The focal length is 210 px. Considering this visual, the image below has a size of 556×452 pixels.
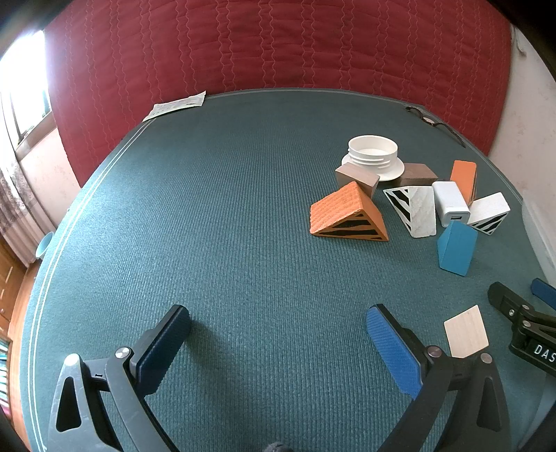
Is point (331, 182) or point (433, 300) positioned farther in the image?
point (331, 182)

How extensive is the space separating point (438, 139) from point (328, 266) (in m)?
0.38

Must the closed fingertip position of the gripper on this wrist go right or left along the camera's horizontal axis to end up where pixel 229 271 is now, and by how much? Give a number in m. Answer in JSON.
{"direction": "left", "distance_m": 0.030}

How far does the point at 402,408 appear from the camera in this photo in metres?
0.07

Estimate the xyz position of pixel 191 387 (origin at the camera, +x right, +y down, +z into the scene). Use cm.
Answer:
(-4.5, 7.4, 8.7)

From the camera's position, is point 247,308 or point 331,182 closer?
point 247,308

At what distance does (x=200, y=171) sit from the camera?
0.655ft

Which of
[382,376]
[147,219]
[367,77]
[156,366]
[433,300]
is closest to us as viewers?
[156,366]

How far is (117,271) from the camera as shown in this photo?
0.420ft

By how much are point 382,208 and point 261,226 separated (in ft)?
0.33

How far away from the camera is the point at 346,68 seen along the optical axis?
1.284ft

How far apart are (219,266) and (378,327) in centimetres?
10.0

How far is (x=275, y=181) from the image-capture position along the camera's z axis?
18.6 centimetres

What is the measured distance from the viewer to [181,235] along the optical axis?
148mm

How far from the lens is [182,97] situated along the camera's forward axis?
1.360ft

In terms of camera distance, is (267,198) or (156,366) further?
(267,198)

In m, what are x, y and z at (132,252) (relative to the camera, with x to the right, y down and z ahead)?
(-0.115, 0.006, 0.139)

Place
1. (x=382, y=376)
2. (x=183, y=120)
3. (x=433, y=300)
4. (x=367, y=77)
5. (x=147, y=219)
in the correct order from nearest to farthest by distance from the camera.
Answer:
(x=382, y=376), (x=433, y=300), (x=147, y=219), (x=183, y=120), (x=367, y=77)

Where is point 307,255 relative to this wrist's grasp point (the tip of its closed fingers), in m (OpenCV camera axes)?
(0.018, -0.028, 0.006)

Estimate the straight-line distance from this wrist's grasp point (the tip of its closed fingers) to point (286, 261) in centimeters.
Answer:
2.5

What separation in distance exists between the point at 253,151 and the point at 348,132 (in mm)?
141

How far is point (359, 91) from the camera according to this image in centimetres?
44.0

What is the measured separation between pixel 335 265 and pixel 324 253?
0.035 ft

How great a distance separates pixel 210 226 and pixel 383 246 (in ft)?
0.41

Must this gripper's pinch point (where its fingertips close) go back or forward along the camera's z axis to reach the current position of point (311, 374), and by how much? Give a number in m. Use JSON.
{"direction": "back", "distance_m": 0.037}

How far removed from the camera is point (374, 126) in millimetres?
281

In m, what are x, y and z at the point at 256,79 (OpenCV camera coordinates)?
(-0.055, -0.404, 0.409)
